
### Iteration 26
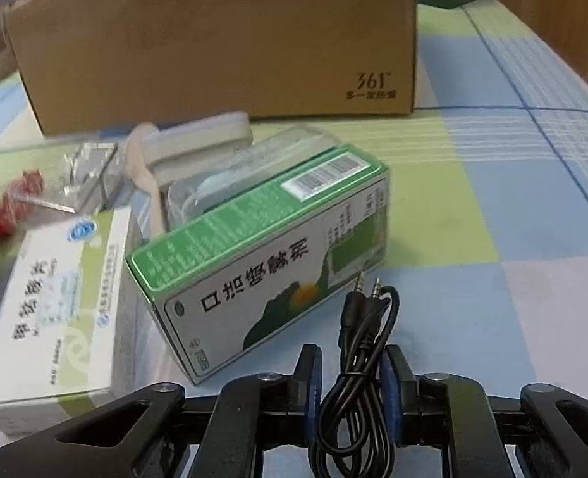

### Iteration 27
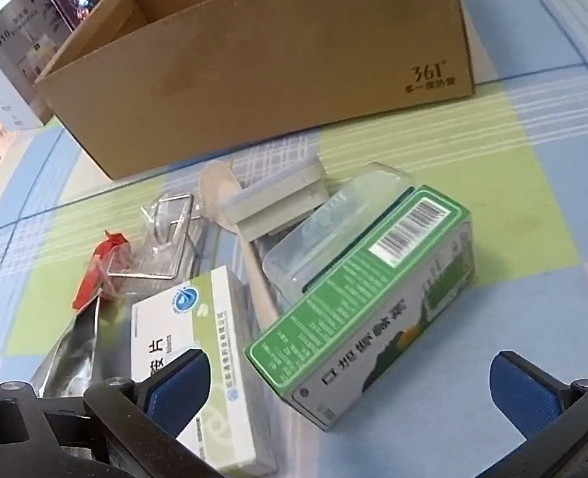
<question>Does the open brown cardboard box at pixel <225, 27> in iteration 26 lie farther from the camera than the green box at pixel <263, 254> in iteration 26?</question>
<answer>Yes</answer>
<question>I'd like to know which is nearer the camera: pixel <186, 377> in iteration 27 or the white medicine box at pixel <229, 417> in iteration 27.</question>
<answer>pixel <186, 377> in iteration 27</answer>
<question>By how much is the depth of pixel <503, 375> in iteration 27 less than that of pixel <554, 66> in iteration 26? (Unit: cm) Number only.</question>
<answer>29.6</answer>
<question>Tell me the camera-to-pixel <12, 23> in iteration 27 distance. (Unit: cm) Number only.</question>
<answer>52.0</answer>
